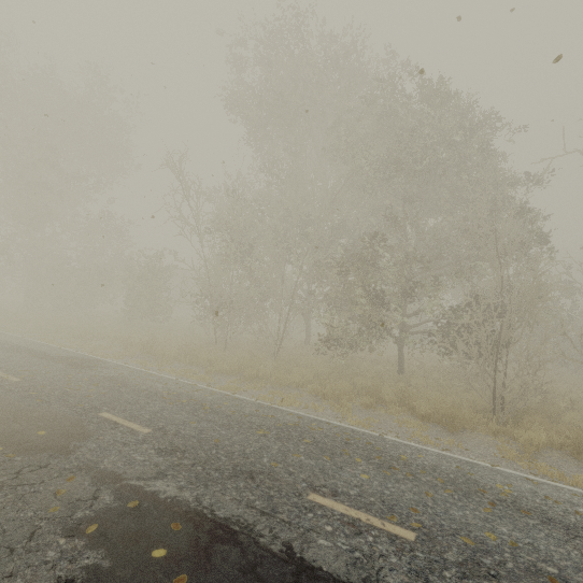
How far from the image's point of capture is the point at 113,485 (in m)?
4.87

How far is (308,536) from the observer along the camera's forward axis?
419 centimetres

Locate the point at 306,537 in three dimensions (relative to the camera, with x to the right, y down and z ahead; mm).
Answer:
(179, 3007, 4165)

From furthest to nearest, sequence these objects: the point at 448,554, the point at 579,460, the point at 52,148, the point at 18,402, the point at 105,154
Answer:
the point at 105,154 → the point at 52,148 → the point at 579,460 → the point at 18,402 → the point at 448,554

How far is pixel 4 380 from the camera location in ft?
29.5

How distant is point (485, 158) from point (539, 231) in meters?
3.63

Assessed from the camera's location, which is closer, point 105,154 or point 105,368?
point 105,368

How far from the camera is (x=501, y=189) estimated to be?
47.6ft

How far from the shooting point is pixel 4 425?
643cm

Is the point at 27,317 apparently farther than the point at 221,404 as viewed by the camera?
Yes

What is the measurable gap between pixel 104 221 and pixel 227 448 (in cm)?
2514

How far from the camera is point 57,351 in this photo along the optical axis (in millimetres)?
13511

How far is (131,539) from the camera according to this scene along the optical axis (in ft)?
12.8

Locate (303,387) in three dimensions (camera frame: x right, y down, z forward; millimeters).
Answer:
(457, 3528, 12527)

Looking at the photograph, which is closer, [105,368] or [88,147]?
[105,368]

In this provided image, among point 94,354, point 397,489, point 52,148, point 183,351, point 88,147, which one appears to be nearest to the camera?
point 397,489

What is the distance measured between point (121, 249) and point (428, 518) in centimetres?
2817

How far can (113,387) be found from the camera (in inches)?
368

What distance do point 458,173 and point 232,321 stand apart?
12287mm

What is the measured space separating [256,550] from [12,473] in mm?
3786

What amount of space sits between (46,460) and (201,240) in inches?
498

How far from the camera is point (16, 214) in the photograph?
76.6 ft
